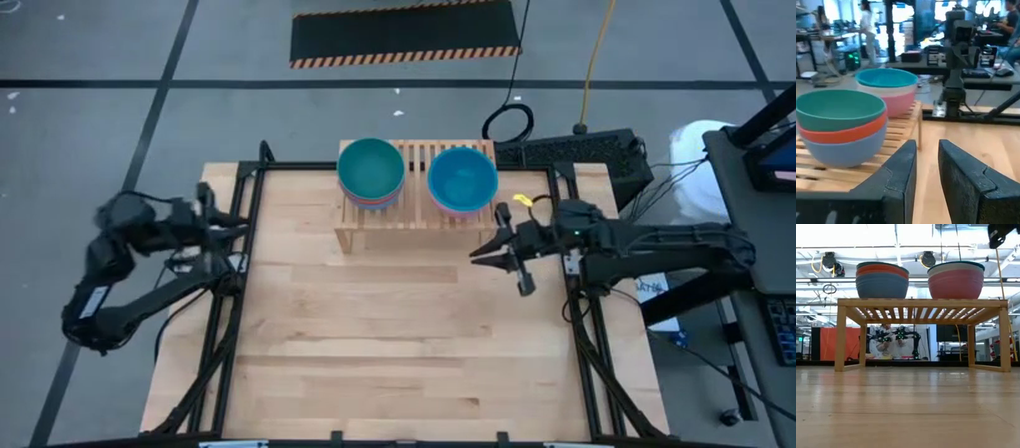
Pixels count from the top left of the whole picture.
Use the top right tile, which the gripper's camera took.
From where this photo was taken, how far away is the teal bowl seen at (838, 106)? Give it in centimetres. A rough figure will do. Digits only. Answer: 42
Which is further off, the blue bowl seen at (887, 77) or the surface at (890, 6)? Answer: surface at (890, 6)
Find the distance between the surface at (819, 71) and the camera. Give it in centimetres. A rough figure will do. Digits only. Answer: 504
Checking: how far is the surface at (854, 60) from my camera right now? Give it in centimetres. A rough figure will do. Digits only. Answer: 541
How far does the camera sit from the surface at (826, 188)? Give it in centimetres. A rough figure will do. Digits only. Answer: 32
